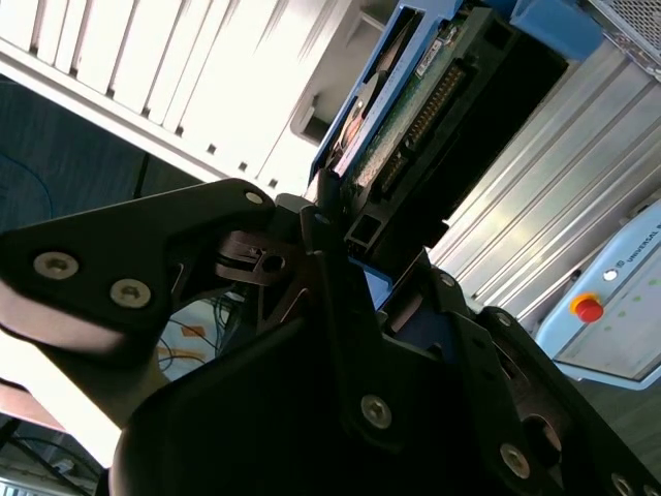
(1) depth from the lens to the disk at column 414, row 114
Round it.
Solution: 5 inches.
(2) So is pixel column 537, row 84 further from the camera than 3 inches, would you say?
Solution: Yes.
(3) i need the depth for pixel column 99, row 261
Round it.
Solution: 3 inches.
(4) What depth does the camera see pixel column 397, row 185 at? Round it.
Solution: 5 inches.
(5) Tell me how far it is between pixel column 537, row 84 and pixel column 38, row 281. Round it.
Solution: 5 inches.
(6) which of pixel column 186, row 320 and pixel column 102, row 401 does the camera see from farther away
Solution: Pixel column 186, row 320.
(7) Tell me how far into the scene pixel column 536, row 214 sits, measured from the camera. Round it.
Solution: 20 inches.
